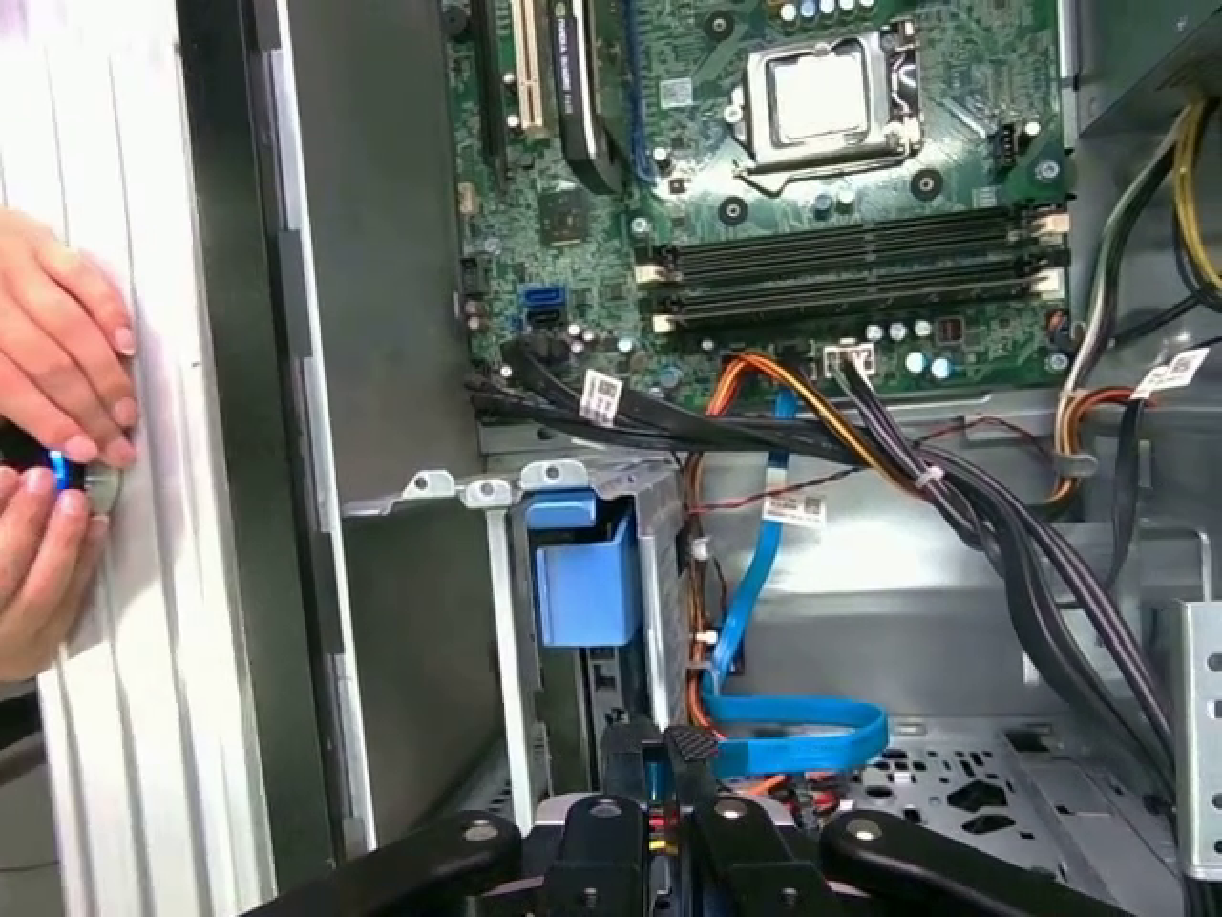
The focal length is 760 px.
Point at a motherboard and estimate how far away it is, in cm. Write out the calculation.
Position in the image: (816, 182)
Edges: (457, 203), (1064, 203)
Size in the image = 1064 - 457 = 607 px
Actual size ≈ 24.3 cm
Distance from the camera = focal length · actual size / size in the image = 760 · 24.3 / 607 = 30.4 cm
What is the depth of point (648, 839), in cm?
11.1
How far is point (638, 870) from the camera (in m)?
0.098
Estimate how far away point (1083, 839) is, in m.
0.245
